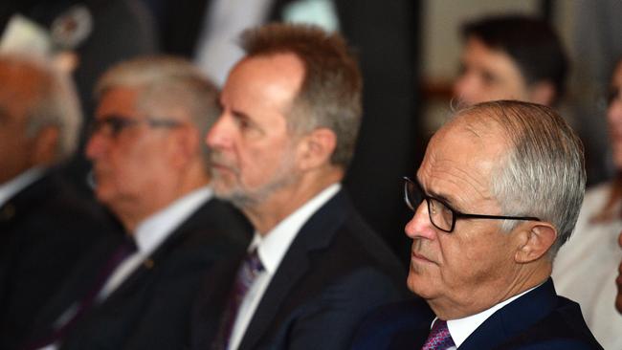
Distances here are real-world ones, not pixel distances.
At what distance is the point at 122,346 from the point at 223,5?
11.7 ft

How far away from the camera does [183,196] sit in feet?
21.1

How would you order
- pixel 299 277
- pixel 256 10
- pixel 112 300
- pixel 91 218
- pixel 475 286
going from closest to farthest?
1. pixel 475 286
2. pixel 299 277
3. pixel 112 300
4. pixel 91 218
5. pixel 256 10

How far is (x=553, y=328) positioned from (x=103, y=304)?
8.47 ft

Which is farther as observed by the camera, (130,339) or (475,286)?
(130,339)

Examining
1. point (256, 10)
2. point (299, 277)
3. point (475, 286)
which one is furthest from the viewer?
point (256, 10)

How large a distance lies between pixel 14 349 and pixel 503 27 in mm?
1999

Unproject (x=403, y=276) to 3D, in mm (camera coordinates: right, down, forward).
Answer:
(202, 223, 4754)

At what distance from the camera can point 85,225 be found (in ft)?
23.9

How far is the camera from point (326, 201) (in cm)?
509

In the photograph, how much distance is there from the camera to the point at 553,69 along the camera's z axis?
723cm

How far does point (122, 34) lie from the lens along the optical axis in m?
9.25

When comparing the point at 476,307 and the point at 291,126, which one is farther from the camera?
the point at 291,126

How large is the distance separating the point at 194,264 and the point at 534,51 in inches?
74.6

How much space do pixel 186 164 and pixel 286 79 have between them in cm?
132

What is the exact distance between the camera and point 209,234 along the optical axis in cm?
597

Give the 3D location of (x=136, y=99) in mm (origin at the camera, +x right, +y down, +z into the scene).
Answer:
(-523, -225, 6520)

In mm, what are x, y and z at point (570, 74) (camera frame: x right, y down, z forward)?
(889, -346, 7445)

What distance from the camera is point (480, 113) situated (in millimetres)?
3756

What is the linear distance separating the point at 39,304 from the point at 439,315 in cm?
331

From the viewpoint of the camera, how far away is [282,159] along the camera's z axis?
16.9 feet

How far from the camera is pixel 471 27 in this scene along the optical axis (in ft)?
25.1

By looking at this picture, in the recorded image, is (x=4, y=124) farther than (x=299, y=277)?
Yes
